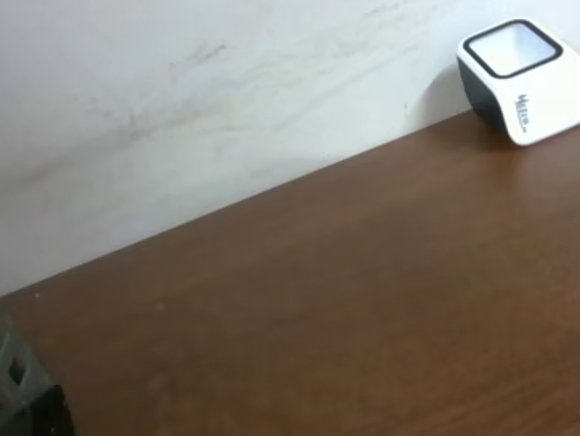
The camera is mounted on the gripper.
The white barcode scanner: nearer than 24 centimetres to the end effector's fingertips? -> no
